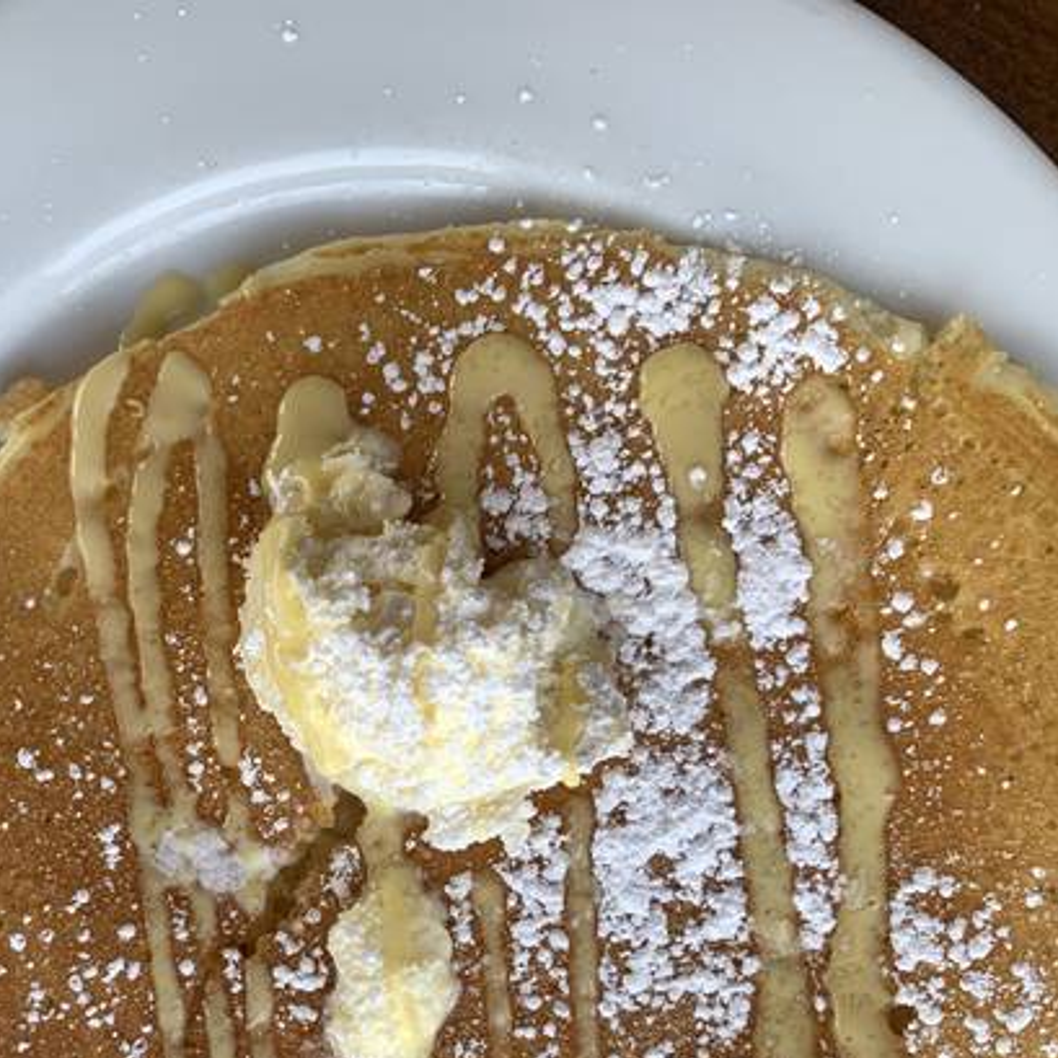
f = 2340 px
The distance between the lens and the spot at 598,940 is 38cm.
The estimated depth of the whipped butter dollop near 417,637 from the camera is 35cm.
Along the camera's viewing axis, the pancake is 38cm out.
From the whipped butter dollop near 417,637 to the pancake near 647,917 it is 6cm.
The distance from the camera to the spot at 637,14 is 37cm.
